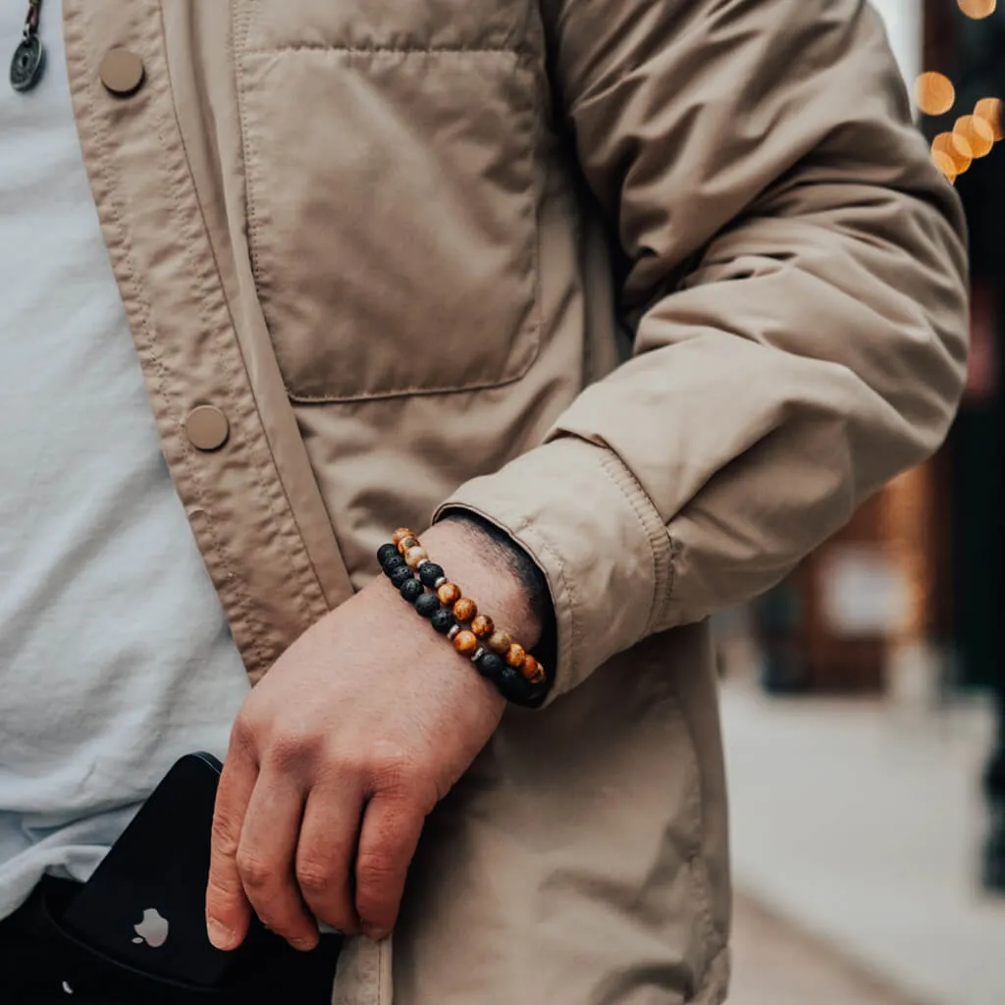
distance from camera to the jacket chest pocket @ (389, 211)? In cm, please. Roughly is fine.
71 cm
What's the depth to the jacket cuff @ (582, 547)? In cm, please. Roughly is fine.
66 cm
Could you estimate how far the stacked bracelet set @ (461, 620) is from the camera? In cm, please. Roughly is fine.
64 cm
Estimate the real-world distance between the stacked bracelet set @ (461, 620) and the black smartphone @ (159, 883). In cm, please. Roughly is fine.
15 cm
What's the distance from my viewpoint to the black smartphone @ (159, 883)? In cm, please. Roughly is fine.
69 cm
What is the distance between the jacket chest pocket @ (389, 211) and the jacket cuff @ (582, 547), measured point to point? In cm, please. Roughly is fine.
15 cm
How much is the distance from the surface at (680, 77) to the surface at (185, 514)? In cm, please. Roughly is fine.
24 cm
